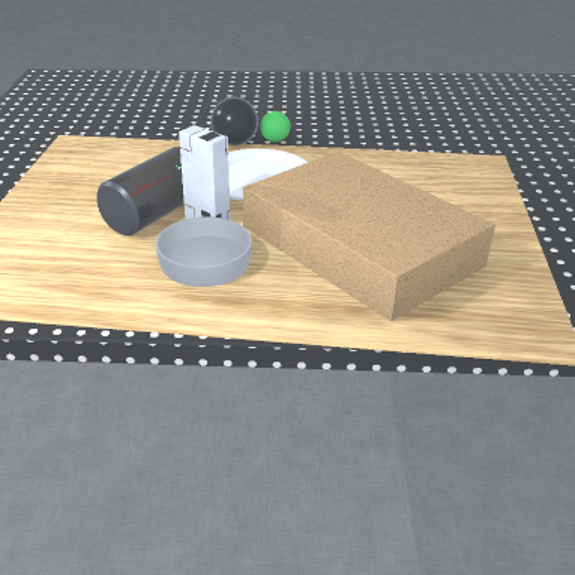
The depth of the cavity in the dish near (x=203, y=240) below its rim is 2.3 cm.
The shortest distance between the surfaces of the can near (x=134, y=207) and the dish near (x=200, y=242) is 3.0 cm.
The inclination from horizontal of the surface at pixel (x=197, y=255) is 0°.
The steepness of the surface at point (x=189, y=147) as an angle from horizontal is 90°.
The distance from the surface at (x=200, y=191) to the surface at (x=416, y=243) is 24.9 cm.
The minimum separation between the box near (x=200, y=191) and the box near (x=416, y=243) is 1.5 cm.
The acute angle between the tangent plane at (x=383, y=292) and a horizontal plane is 90°.
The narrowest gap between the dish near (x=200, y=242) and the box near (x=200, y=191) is 0.6 cm.
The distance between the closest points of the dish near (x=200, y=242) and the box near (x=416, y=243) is 2.5 cm.
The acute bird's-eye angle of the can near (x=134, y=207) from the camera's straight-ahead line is 34°.
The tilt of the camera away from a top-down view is 54°.
